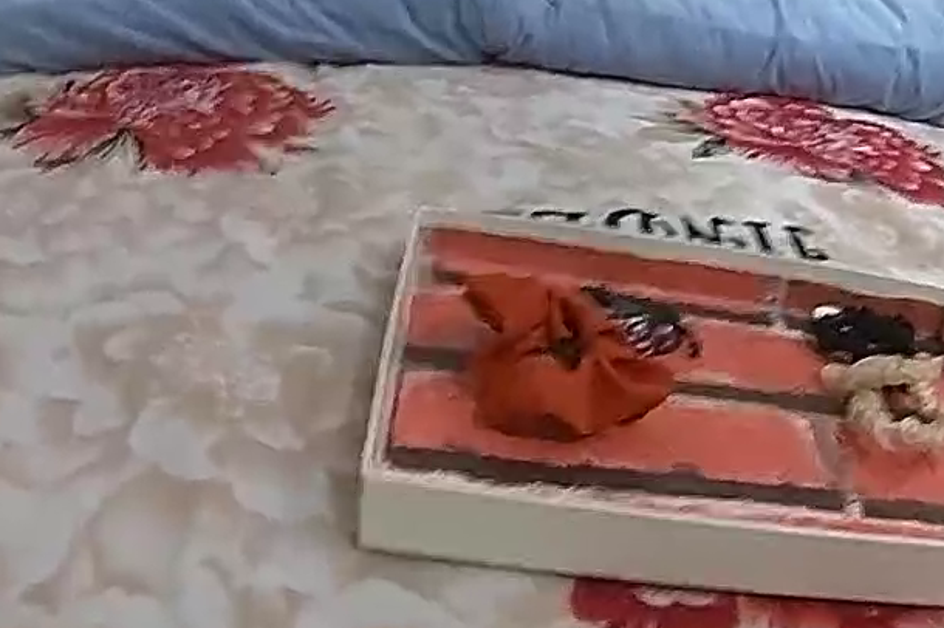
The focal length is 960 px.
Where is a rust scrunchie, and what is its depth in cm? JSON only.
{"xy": [557, 372], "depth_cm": 39.3}
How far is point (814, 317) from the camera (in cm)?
50.9
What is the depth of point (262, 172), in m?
0.648
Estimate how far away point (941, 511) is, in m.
0.379
